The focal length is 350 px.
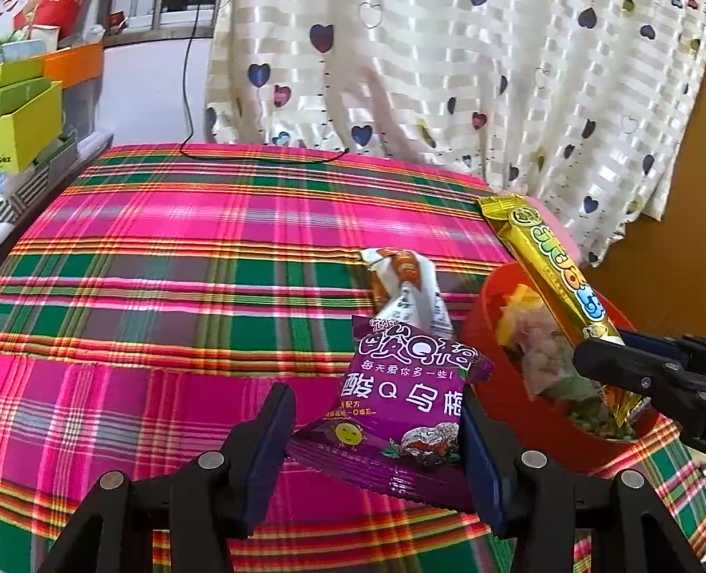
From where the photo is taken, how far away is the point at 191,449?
0.615 ft

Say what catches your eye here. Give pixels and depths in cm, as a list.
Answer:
- purple packet (399,410): 10.0 cm
- plaid cloth (153,273): 29.7 cm

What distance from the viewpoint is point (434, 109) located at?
0.665m

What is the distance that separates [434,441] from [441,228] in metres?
0.413

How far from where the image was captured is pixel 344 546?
0.529ft

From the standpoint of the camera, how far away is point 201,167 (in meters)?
0.487

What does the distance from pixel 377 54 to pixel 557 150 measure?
51.7cm

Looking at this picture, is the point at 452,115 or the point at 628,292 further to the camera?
the point at 628,292

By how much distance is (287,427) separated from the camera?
103mm

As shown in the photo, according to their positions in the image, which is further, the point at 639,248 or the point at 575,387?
the point at 639,248

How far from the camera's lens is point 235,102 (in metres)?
0.615

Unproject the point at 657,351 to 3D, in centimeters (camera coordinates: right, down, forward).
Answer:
(15.3, 3.1, 12.6)

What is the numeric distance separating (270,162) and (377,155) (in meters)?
0.274

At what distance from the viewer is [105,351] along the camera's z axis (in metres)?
0.221

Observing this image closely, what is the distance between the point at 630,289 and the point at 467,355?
43.73 inches

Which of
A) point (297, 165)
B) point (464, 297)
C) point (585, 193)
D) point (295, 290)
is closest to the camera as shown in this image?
point (295, 290)

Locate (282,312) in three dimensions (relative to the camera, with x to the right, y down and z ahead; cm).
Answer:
(-6.0, 2.2, 29.5)

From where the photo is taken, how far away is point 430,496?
0.318 feet
